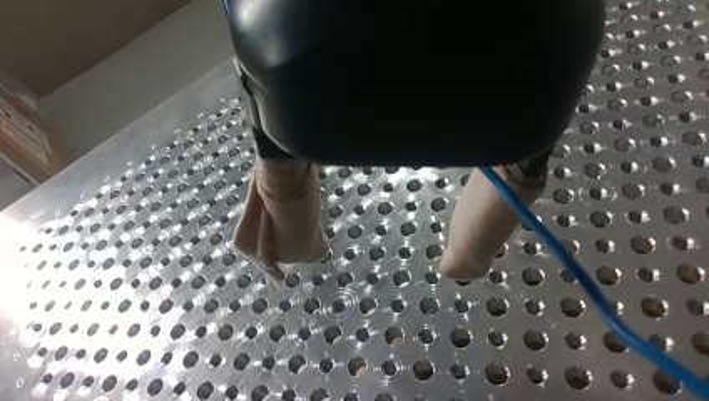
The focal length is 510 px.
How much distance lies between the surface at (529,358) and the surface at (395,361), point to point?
~0.052 meters

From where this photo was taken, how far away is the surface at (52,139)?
~1.735 meters

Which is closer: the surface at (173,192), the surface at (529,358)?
the surface at (529,358)

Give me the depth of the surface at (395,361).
~0.209 meters

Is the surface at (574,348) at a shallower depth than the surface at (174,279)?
yes

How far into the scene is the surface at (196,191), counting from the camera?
~0.322 meters

